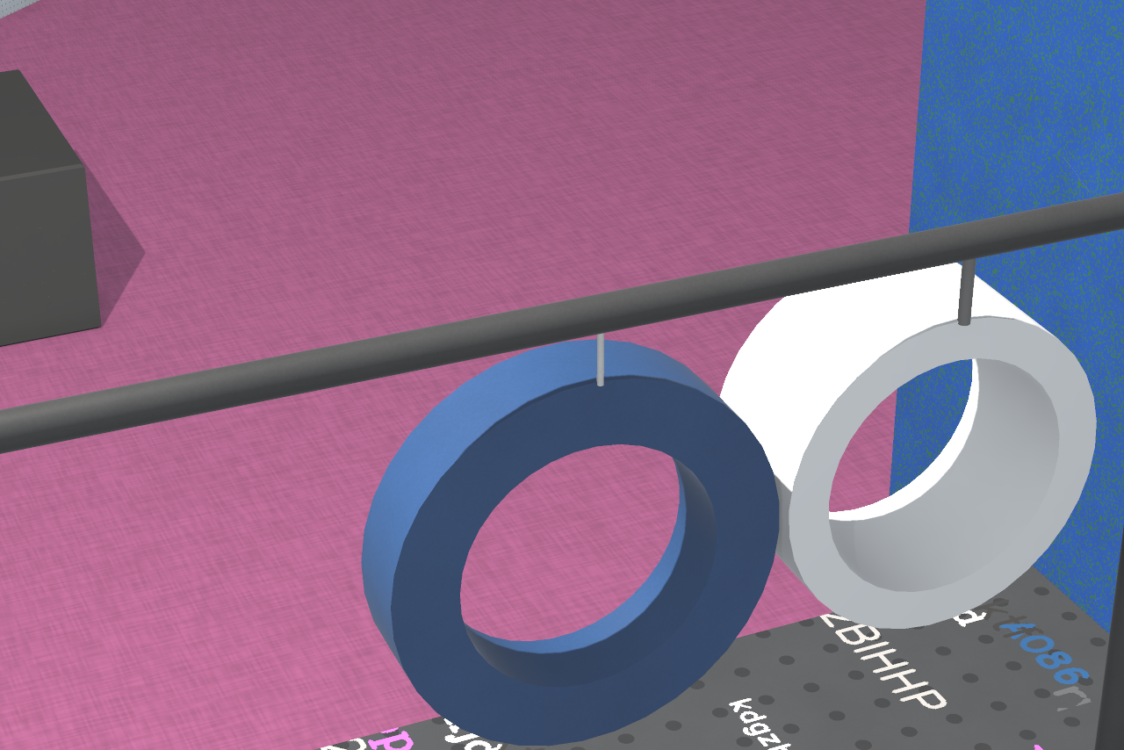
checking depth order, the spot at pixel 238,544 or the spot at pixel 234,137 nearer the camera? Reply in plain English.
Answer:
That's the spot at pixel 238,544.
The spot at pixel 1015,663 — depth? Reply in plain English.
Answer:
Looks like 1.01 m.
Range to the spot at pixel 1002,43? Reply in plain English.
Answer:
It's roughly 2.44 m from the lens.
